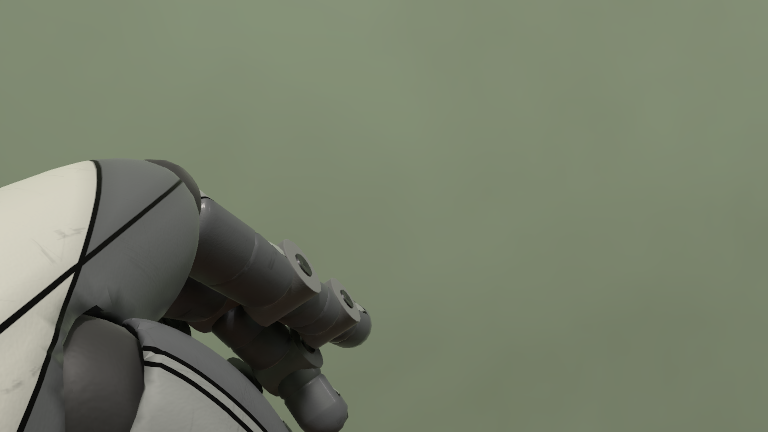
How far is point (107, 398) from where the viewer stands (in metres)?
0.078

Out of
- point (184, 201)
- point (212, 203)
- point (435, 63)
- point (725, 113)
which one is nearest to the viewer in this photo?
point (184, 201)

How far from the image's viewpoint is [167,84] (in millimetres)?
364

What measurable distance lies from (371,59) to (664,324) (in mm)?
247

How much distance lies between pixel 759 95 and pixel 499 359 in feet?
0.765

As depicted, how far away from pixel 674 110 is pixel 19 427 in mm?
424

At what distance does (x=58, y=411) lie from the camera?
2.85 inches

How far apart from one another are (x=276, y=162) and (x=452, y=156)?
0.101 meters

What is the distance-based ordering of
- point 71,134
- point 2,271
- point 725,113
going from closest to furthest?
1. point 2,271
2. point 71,134
3. point 725,113

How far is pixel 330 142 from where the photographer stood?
38.4 centimetres

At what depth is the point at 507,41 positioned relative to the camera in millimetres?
398

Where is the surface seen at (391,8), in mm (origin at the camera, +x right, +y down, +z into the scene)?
(4, -116, 383)

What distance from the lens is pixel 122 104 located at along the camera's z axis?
0.361m

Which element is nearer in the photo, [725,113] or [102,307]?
[102,307]

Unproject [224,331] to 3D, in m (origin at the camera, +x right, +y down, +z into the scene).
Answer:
(-0.044, 0.032, 0.192)

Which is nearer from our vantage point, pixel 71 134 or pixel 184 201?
pixel 184 201

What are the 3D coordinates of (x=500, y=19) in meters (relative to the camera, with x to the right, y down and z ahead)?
(0.067, -0.113, 0.396)

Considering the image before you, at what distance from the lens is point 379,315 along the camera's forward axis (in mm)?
399

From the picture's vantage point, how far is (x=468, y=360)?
1.351 feet

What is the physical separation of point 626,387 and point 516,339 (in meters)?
0.082

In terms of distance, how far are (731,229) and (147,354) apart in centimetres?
43.3

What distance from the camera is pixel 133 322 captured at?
0.295ft

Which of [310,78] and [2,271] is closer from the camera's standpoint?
[2,271]
